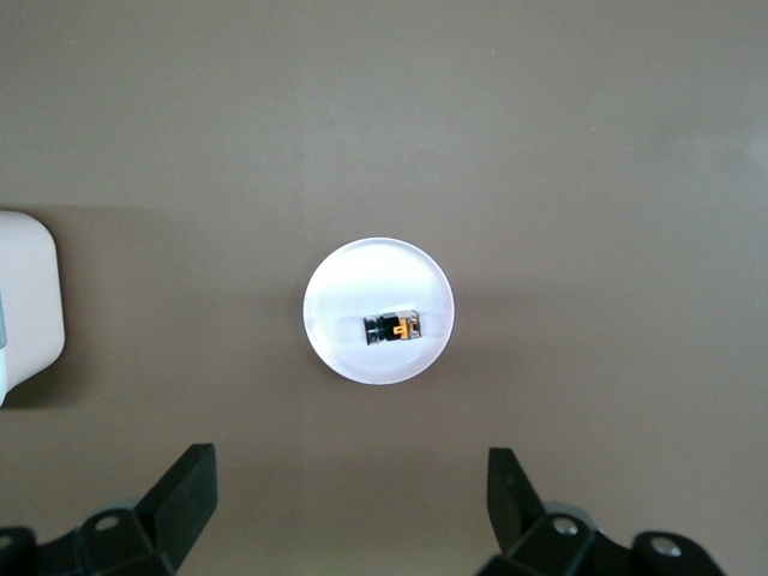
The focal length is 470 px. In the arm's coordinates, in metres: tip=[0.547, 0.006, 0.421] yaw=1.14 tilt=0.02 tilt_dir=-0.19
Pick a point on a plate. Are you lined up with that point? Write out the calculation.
Plate: pixel (359, 279)
Where the gripper would land: (373, 290)
Gap right in the picture ≈ -0.017 m
Gap up in the picture ≈ 0.015 m
Picture right, in the arm's axes = (cos(yaw), sin(yaw)) = (cos(1.14), sin(1.14)) = (0.418, 0.909)
Picture up, in the arm's axes = (-sin(yaw), cos(yaw)) = (-0.909, 0.418)
Move = gap right · picture right + gap up · picture up = -0.017 · (0.418, 0.909) + 0.015 · (-0.909, 0.418) = (-0.021, -0.009) m
New position = tip + move = (0.547, 0.006) + (-0.021, -0.009) = (0.526, -0.003) m
Length of the move = √((-0.021)² + (-0.009)²) = 0.023 m
Lined up (within 0.02 m)? 0.023 ≥ 0.02, so no
